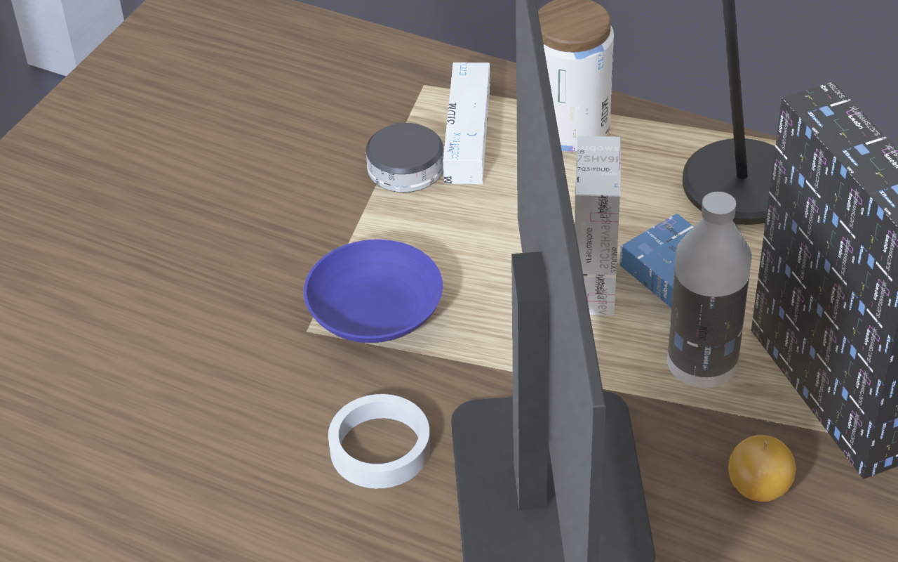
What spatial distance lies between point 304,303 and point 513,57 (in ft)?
4.975

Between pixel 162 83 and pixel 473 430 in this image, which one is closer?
pixel 473 430

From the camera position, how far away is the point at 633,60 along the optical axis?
3.173 metres

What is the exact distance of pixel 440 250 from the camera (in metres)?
1.812

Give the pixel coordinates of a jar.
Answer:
(579, 67)

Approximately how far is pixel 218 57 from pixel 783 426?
0.841 m

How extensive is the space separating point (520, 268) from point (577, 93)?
19.87 inches

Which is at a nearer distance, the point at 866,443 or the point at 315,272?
the point at 866,443

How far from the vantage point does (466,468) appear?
5.218ft

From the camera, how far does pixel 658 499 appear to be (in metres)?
1.570

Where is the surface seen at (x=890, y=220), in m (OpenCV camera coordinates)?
(0.358, -0.049, 1.391)

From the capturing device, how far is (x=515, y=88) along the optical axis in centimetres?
200.0

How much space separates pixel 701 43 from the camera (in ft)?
10.506

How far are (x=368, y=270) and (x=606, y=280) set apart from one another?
9.93 inches

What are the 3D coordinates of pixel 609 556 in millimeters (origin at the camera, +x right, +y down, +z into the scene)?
(142, 243, 1516)

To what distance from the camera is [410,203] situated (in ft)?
6.120

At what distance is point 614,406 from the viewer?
1.638 meters

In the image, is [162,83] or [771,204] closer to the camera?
[771,204]
